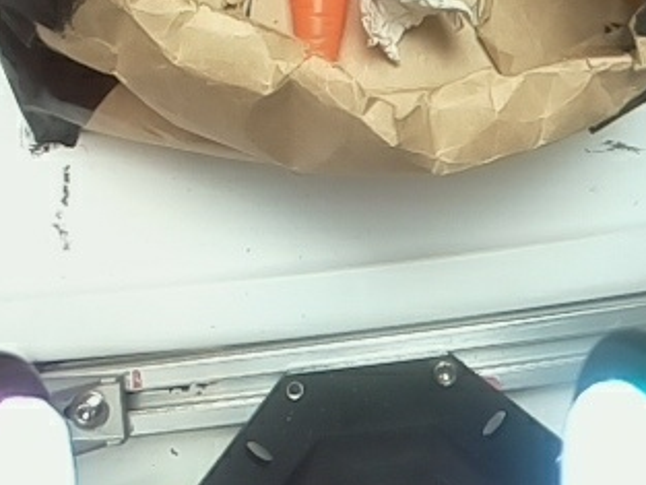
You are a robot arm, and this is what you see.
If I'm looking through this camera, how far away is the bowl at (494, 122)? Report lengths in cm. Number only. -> 20.7
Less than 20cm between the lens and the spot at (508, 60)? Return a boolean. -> false
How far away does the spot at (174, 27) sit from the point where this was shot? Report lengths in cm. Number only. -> 19.0
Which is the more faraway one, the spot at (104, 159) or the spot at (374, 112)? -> spot at (104, 159)
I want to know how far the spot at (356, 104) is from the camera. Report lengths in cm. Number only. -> 19.8
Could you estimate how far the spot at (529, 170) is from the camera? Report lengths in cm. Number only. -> 31.7
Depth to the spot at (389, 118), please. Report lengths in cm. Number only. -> 20.4
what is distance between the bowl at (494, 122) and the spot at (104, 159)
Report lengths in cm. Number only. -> 18.5
